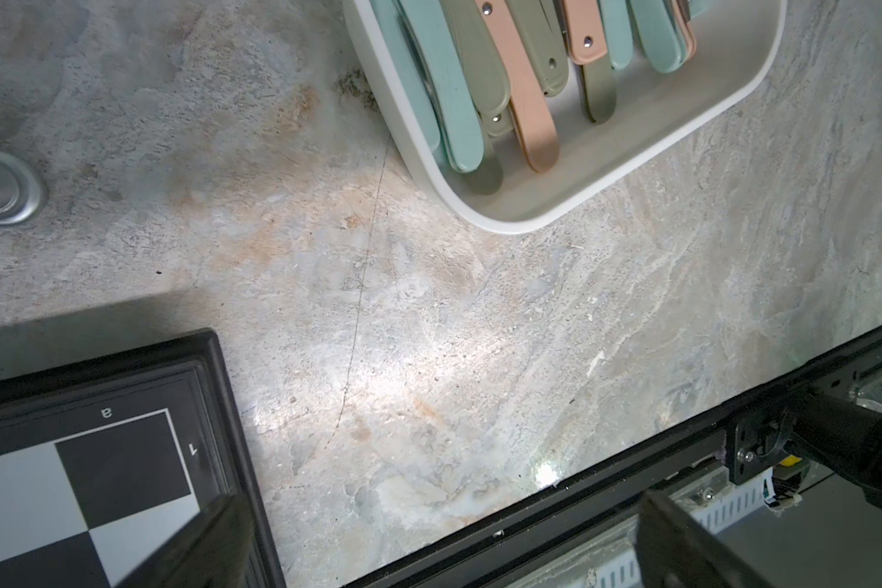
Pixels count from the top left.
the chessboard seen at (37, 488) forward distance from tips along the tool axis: 0.045 m
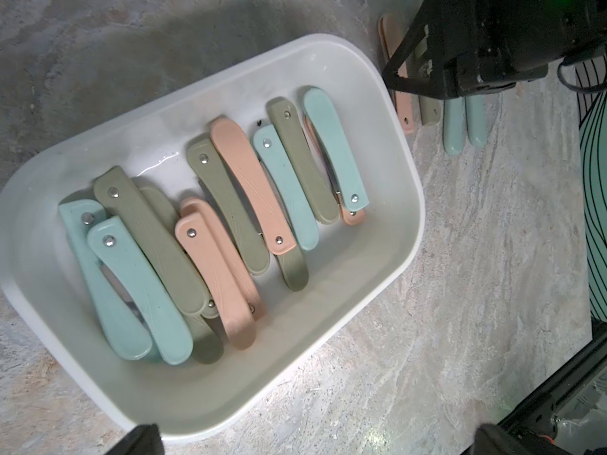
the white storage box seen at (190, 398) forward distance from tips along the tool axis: 0.084 m
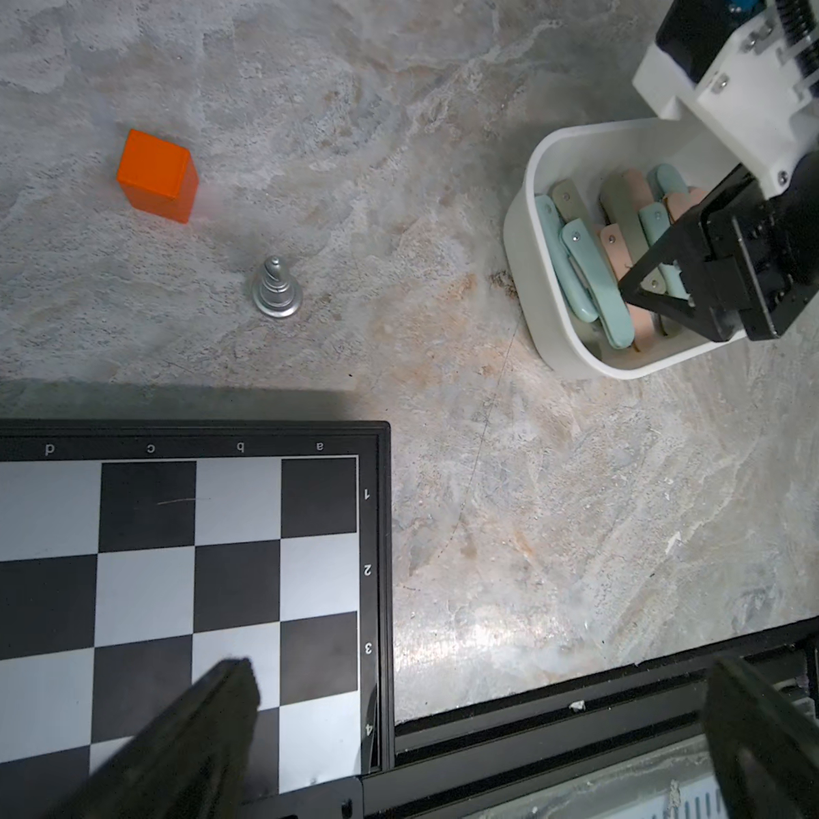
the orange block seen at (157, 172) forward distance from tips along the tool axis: 0.210 m
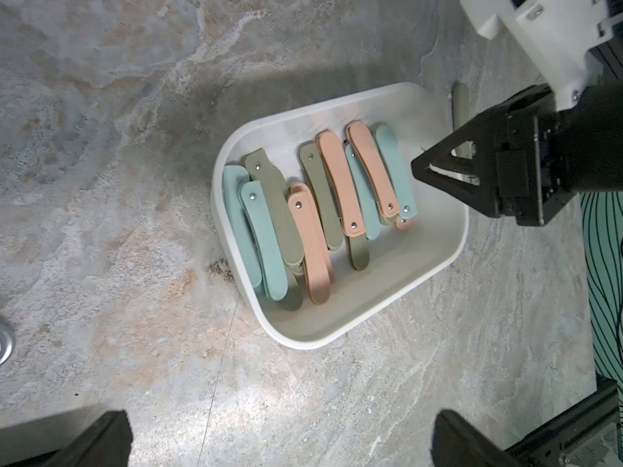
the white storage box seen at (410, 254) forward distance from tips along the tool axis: 0.228 m
